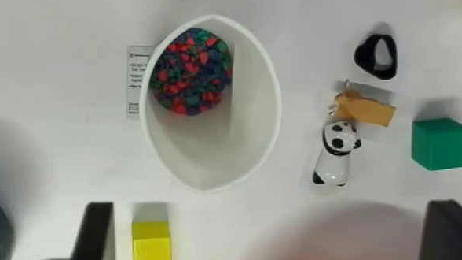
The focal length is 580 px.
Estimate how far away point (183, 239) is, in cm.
47.2
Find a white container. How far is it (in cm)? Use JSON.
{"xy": [210, 146], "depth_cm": 36.8}
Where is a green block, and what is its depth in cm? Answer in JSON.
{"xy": [440, 135], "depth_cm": 42.3}
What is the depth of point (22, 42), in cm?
40.9
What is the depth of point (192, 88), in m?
0.411
